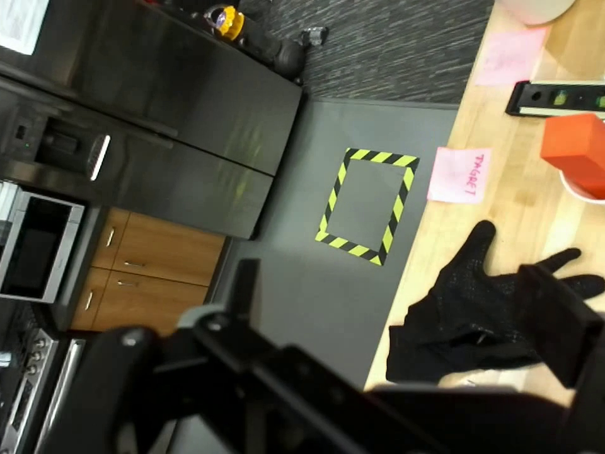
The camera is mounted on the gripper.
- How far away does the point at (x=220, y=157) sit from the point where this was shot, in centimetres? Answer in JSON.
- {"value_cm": 267.2}
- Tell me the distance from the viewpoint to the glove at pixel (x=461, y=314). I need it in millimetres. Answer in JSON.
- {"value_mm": 552}
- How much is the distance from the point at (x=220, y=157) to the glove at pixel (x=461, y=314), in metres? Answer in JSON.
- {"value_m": 2.279}
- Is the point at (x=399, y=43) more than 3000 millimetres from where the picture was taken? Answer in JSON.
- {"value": false}
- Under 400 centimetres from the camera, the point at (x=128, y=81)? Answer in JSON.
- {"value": true}
